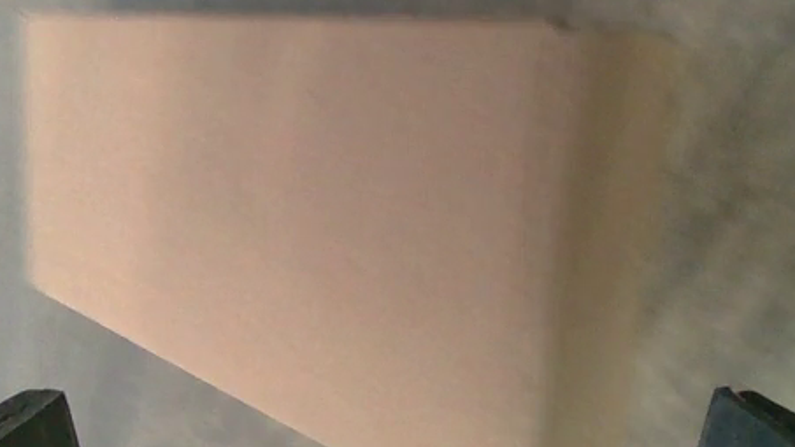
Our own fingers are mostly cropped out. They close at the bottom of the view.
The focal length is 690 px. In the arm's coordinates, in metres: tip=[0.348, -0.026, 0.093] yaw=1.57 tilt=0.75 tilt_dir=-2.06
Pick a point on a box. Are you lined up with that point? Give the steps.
Box: at (374, 223)
Where the gripper would land, going straight down: (498, 372)
Gap right in the image ≈ -0.027 m
Gap up in the image ≈ 0.024 m
Image right, in the arm's axes = (cos(yaw), sin(yaw)) = (cos(1.57), sin(1.57)) = (0.001, 1.000)
Image up, in the arm's axes = (-sin(yaw), cos(yaw)) = (-1.000, 0.001)
Move = gap right × image right + gap up × image up = -0.027 × (0.001, 1.000) + 0.024 × (-1.000, 0.001) = (-0.024, -0.027) m
Target = tip + move = (0.348, -0.026) + (-0.024, -0.027) = (0.324, -0.053) m
Length of the move = √((-0.024)² + (-0.027)²) = 0.036 m
Lined up (within 0.02 m)? 0.036 ≥ 0.02, so no
